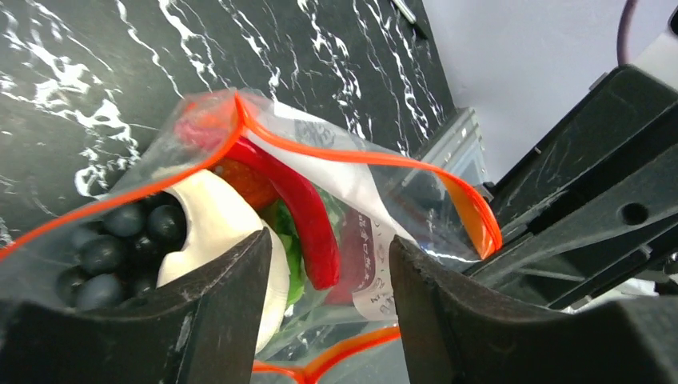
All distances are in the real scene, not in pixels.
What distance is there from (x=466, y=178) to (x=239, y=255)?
0.626 m

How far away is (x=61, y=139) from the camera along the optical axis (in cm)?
24.4

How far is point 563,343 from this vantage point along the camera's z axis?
0.132ft

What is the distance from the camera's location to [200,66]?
310 millimetres

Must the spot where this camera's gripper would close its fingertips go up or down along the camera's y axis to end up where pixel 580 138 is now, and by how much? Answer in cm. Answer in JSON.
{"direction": "up", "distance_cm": 4.2}

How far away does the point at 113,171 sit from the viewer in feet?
0.875

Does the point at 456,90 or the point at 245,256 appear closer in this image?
the point at 245,256

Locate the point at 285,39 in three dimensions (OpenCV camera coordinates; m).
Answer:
(-0.052, -0.168, 0.371)

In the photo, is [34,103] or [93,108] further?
[93,108]

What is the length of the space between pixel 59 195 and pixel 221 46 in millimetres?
184

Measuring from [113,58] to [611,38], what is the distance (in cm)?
59.1

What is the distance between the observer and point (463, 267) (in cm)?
13.1

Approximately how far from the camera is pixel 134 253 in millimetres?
188

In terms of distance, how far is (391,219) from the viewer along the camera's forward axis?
5.16 inches

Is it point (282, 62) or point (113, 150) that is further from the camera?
point (282, 62)

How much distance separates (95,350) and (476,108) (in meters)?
0.693

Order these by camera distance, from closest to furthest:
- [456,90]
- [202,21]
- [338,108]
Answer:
[202,21], [338,108], [456,90]

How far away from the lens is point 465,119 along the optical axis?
2.145 feet

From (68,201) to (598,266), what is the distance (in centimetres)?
32.5

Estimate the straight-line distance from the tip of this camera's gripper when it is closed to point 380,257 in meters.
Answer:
0.027

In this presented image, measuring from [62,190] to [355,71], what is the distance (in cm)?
34.0

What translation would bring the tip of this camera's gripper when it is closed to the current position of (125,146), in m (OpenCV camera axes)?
(-0.162, -0.057, 0.122)

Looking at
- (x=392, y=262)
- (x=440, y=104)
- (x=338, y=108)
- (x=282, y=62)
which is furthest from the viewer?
(x=440, y=104)

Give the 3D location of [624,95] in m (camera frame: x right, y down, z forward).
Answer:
(0.117, -0.040, 0.137)

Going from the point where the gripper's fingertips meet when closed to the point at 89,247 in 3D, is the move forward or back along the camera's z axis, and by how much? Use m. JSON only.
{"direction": "forward", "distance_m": 0.026}

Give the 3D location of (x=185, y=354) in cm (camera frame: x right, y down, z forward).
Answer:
(-2.9, 3.1, 6.6)

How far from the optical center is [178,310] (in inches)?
2.63
